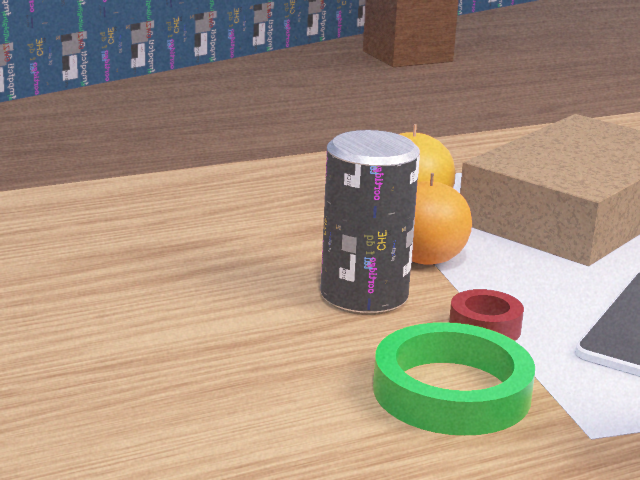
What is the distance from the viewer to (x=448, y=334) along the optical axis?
0.803 m

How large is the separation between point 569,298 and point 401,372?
215mm

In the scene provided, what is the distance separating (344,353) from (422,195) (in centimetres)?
16.8

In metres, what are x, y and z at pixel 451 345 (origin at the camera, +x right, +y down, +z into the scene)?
(0.089, 0.071, 0.806)

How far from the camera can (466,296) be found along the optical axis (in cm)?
86.2

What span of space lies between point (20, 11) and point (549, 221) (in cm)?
265.3

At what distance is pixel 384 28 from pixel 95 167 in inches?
52.25

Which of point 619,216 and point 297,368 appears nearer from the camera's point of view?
point 297,368

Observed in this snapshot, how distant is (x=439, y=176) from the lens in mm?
1009

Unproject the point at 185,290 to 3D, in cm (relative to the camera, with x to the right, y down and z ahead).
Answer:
(-10.1, 3.8, 89.7)

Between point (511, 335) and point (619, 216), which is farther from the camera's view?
point (619, 216)

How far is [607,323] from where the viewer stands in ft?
2.806

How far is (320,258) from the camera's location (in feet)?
3.146

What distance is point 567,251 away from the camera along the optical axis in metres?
0.972

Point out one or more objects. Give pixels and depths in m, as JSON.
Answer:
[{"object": "box", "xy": [560, 189], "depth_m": 0.962}]

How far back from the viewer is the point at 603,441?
73.0cm

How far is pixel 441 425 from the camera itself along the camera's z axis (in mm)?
729

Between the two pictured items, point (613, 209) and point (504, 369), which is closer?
point (504, 369)
